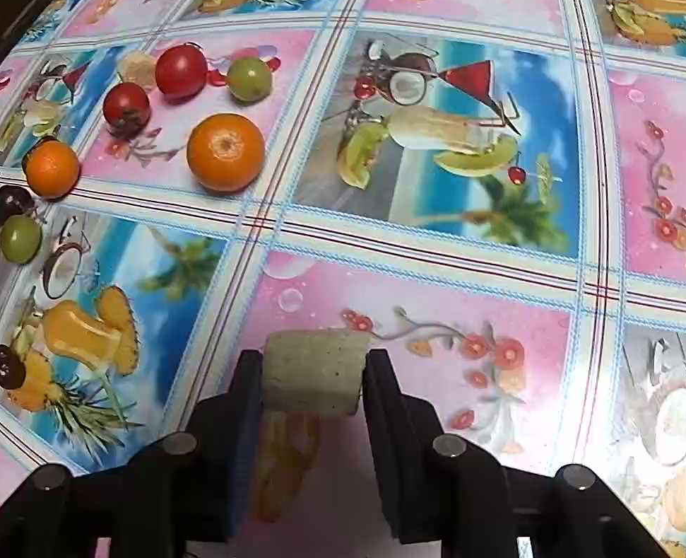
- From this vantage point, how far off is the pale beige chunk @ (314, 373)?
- Estimated at 10.8 centimeters.
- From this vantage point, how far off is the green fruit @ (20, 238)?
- 19.0 centimeters or so.
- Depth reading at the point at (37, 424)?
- The depth is 16.3 centimeters.
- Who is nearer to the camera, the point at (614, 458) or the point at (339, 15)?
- It's the point at (614, 458).
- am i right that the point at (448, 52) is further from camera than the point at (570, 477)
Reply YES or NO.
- YES.
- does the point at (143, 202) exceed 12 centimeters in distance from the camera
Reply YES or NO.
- YES.
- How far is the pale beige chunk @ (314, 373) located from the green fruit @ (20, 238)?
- Straight line: 19.3 centimeters.
